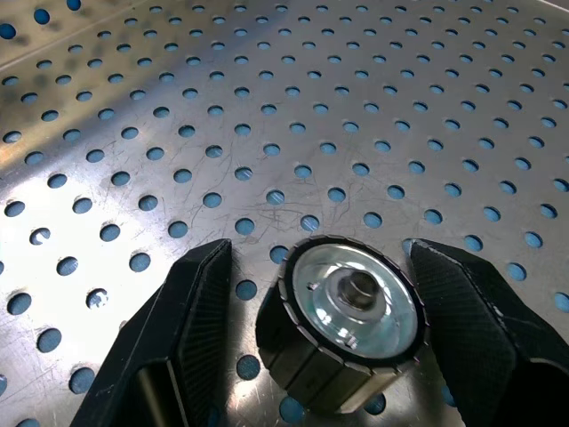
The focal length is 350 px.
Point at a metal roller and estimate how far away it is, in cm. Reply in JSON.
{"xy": [342, 325], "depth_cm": 7.5}
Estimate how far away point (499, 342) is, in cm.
6.3
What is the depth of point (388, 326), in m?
0.077
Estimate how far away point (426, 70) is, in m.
0.163
